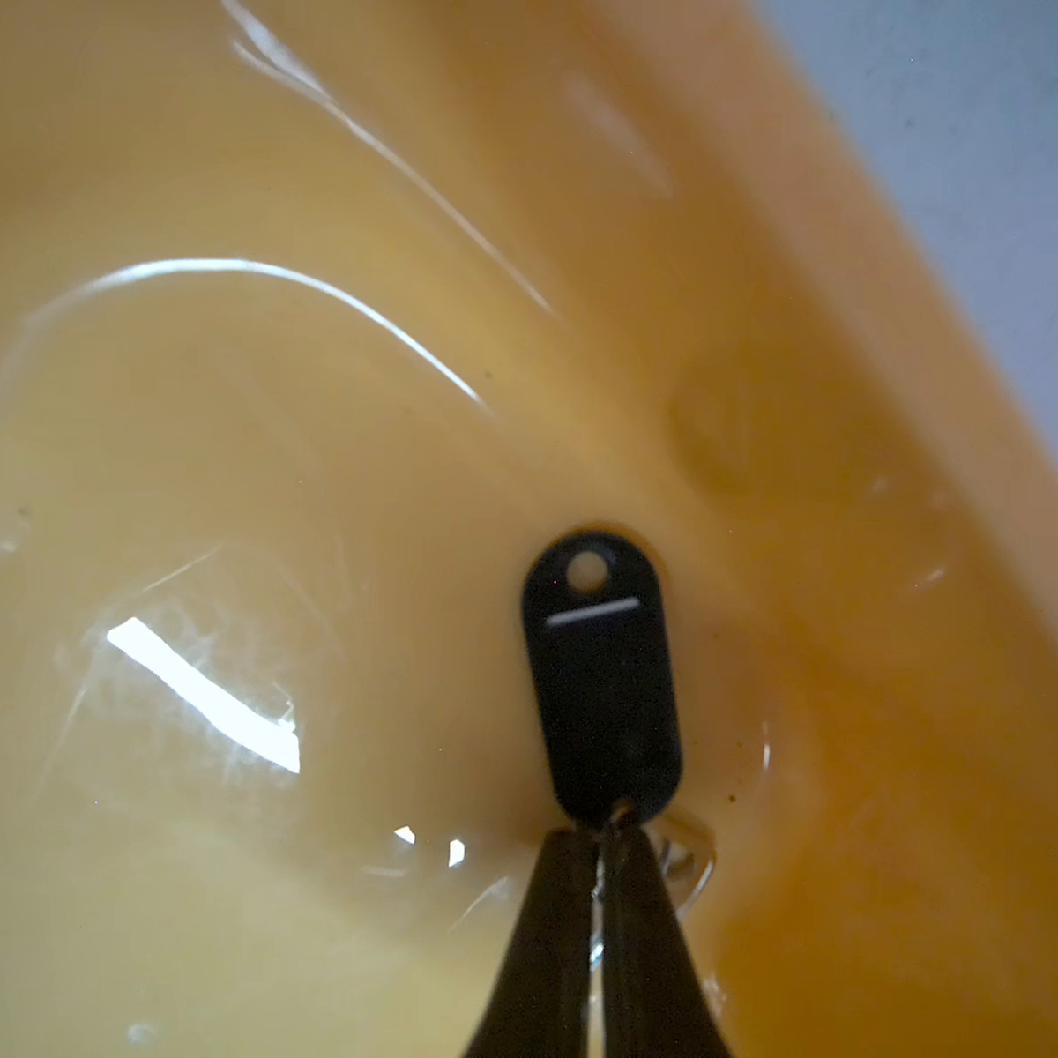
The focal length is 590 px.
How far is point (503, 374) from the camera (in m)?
0.082
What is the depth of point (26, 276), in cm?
6.7
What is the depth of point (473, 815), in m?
0.100
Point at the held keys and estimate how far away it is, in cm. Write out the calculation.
Location: (604, 676)
Opposite edges: (581, 530), (620, 807)
Size in pixels = √((620 - 581)² + (807 - 530)²) = 280 px
Actual size ≈ 4.5 cm
Distance from the camera = focal length × actual size / size in pixels = 590 × 4.5 / 280 = 9.5 cm
